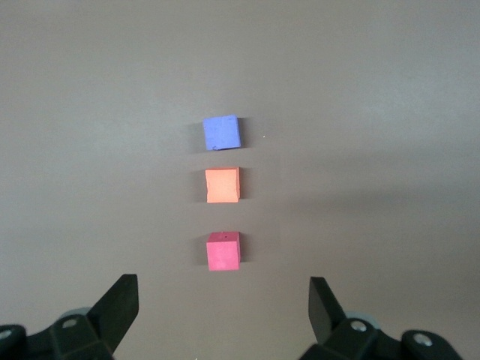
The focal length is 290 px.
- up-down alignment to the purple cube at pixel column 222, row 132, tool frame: up: 12.1 centimeters
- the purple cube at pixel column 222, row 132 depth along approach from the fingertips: 38.1 centimeters
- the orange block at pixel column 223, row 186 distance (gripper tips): 39.1 centimeters
